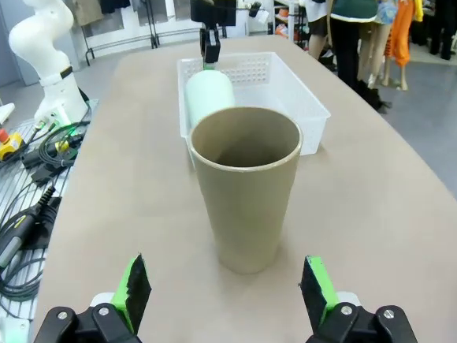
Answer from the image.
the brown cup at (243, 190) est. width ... 7.4 centimeters.
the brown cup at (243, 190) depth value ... 19.7 centimeters.
